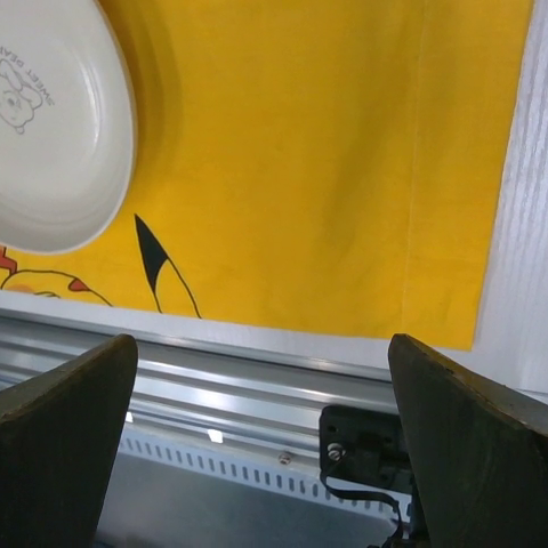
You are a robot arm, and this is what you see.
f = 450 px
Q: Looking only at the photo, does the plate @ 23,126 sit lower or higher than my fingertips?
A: The plate @ 23,126 is higher in the photo.
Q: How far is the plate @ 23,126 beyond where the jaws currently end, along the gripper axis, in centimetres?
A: I'd say 17.8 centimetres.
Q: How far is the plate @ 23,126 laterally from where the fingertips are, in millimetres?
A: Just about 156 millimetres to the left.
